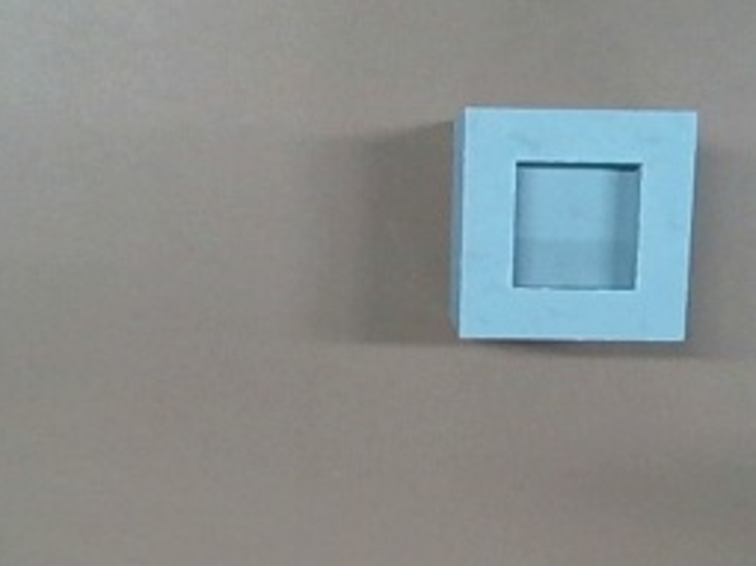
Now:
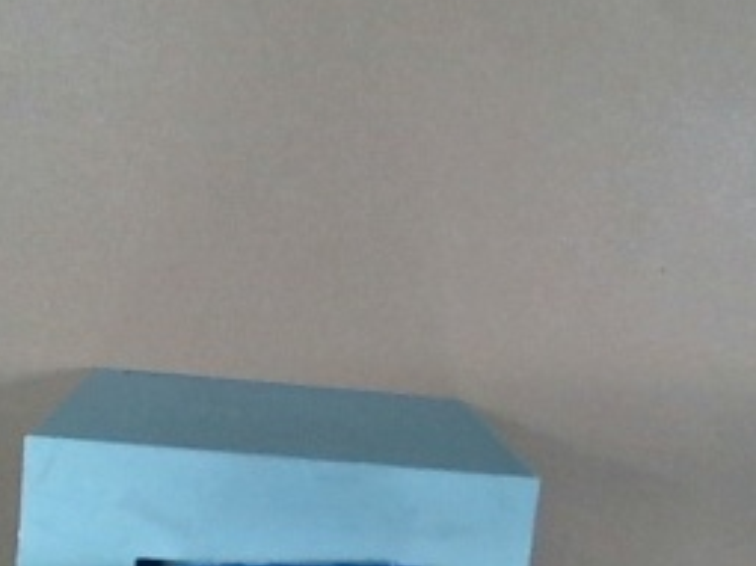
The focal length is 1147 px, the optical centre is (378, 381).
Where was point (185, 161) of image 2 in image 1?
[494, 5]
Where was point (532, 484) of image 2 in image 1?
[692, 113]
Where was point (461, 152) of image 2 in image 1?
out of view
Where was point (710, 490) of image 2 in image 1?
out of view
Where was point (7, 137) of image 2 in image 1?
[404, 1]
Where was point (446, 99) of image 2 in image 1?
out of view
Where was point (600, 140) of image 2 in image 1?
out of view
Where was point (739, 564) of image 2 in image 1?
out of view
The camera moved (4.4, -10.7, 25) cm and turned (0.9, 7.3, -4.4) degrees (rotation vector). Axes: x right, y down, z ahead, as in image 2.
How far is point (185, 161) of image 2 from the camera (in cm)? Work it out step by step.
In image 1: (494, 5)
Lens distortion: small
Without the rotation = (494, 5) rotated by (-0.9, -7.3, 4.4) degrees = (375, 31)
Parallax in x = 375 - 185 = 190 px
Pixels from centre = 375 - 378 = -3 px
Depth = (focal length * move right - pixels from centre * move ahead) / parallax = (1147 * 4.4 - (-3) * 25) / 190 = (5046.8 - (-75)) / 190 = 5121.8 / 190 = 27.0 cm
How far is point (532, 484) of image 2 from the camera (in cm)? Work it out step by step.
In image 1: (692, 113)
Lens distortion: small
Without the rotation = (692, 113) rotated by (-0.9, -7.3, 4.4) degrees = (557, 157)
Parallax in y = 157 - 484 = -327 px
Pixels from centre = 157 - 381 = -224 px
Depth = (focal length * move down - pixels from centre * move ahead) / parallax = (1147 * (-10.7) - (-224) * 25) / (-327) = (-12272.9 - (-5600)) / (-327) = -6672.9 / (-327) = 20.4 cm
